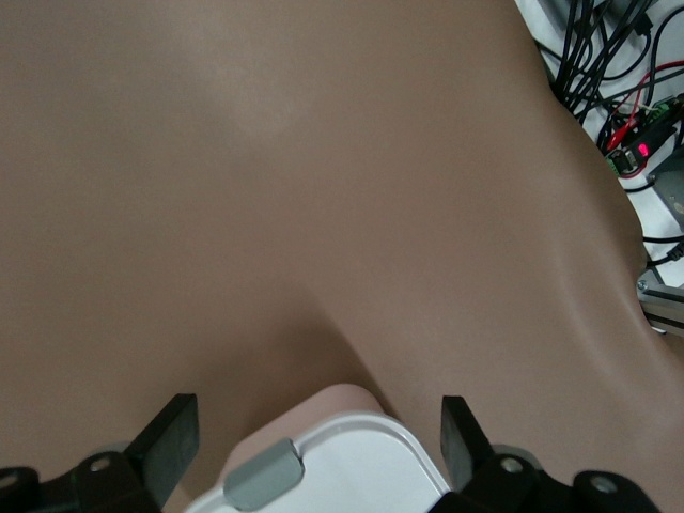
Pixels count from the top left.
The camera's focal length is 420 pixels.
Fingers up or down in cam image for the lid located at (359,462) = down
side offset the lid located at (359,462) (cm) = 2.2 to the right
